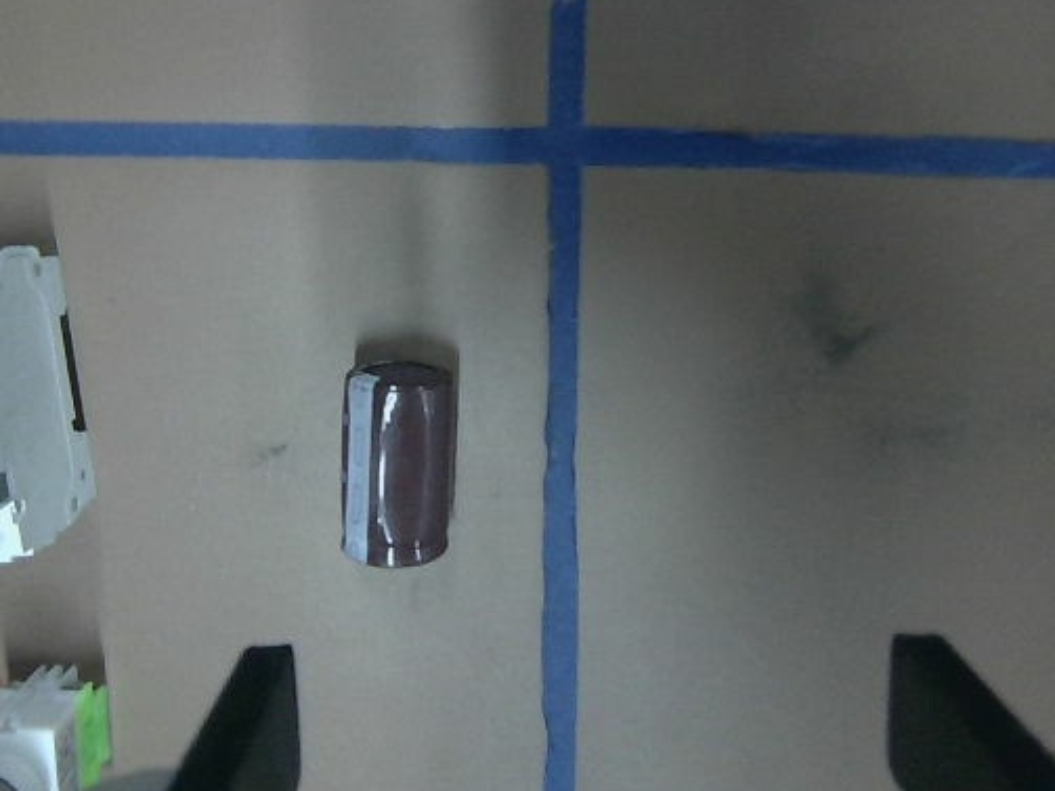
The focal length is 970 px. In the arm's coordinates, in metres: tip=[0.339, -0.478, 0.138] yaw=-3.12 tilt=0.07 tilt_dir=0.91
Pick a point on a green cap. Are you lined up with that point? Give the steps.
Green cap: pixel (32, 733)
Spot straight below the gripper: (570, 441)
Offset right in the image ≈ -0.151 m
Offset up in the image ≈ -0.076 m
Image right, in the arm's axes = (cos(yaw), sin(yaw)) = (cos(-3.12), sin(-3.12)) = (-1.000, -0.022)
Image up, in the arm's axes = (-sin(yaw), cos(yaw)) = (0.022, -1.000)
Move = offset right × image right + offset up × image up = -0.151 × (-1.000, -0.022) + (-0.076) × (0.022, -1.000) = (0.149, 0.079) m
Target = tip + move = (0.339, -0.478) + (0.149, 0.079) = (0.488, -0.399) m
Distance to move = √(0.149² + 0.079²) = 0.169 m
Lined up (within 0.02 m)? 0.169 ≥ 0.02, so no
